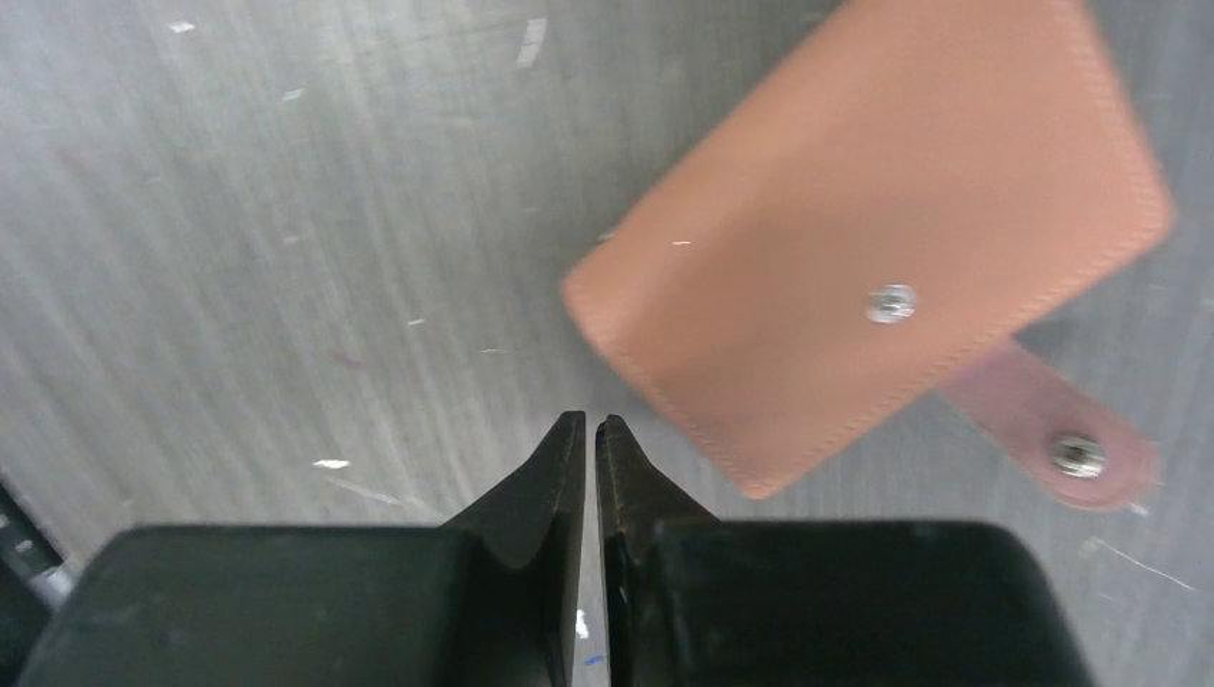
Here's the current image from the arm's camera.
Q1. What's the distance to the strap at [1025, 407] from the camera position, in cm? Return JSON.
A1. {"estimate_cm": 14.0}

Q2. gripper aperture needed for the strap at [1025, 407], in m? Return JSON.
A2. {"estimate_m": 0.021}

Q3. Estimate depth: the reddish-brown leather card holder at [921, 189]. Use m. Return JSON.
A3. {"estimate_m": 0.119}

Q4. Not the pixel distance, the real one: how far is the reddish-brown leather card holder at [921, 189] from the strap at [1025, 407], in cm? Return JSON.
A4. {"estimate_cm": 6.0}

